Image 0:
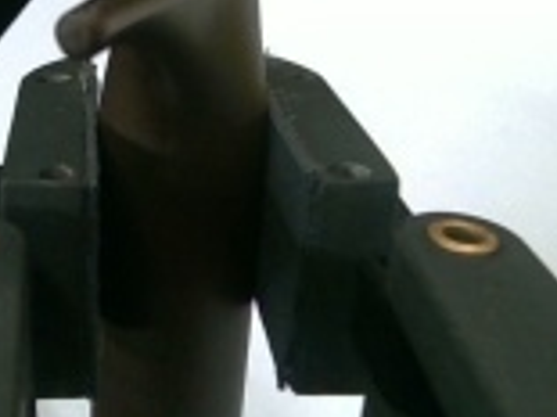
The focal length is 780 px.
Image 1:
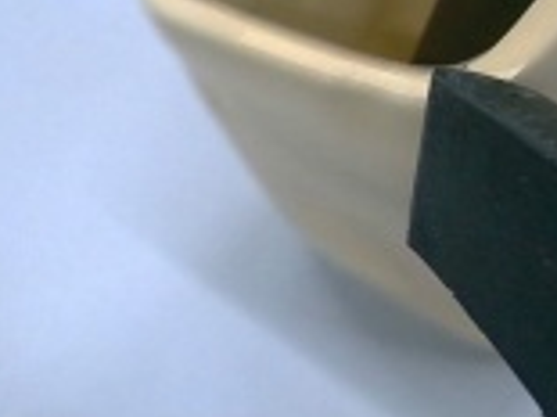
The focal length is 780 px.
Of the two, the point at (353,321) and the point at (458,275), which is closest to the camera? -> That's the point at (458,275).
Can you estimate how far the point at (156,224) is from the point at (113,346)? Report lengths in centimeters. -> My estimate is 4.3 cm.
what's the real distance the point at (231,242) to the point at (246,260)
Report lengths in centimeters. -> Looks like 0.8 cm.
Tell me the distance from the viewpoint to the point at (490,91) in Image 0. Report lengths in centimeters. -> Estimated at 28.9 cm.
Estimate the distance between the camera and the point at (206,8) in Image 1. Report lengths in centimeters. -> Somewhere near 14.1 cm.
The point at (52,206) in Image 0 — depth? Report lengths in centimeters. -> 7.6 cm or so.
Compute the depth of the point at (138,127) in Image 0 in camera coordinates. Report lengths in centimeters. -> I'd say 8.5 cm.
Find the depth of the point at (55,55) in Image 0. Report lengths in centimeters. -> About 41.2 cm.
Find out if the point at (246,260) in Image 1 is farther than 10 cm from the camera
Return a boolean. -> True
